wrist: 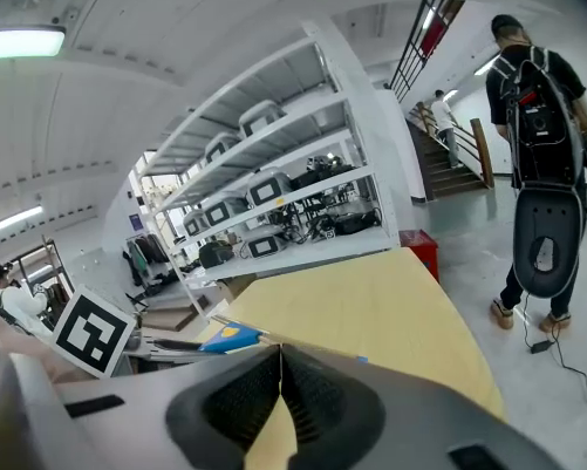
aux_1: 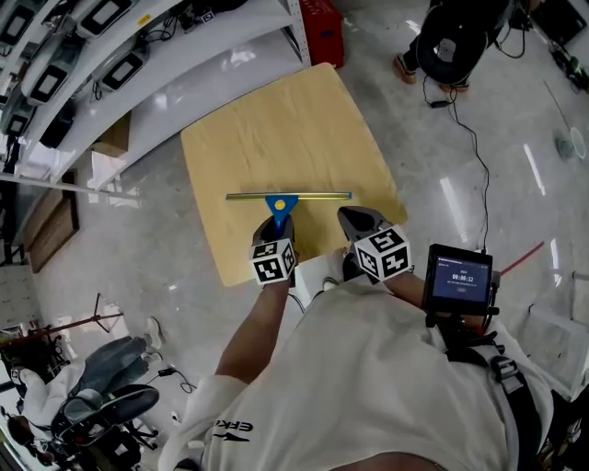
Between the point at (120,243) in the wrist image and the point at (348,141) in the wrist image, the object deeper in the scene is the point at (348,141) in the wrist image.
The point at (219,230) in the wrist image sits 130 centimetres from the camera.
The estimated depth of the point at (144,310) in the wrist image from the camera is 309 centimetres.
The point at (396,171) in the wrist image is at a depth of 121 centimetres.
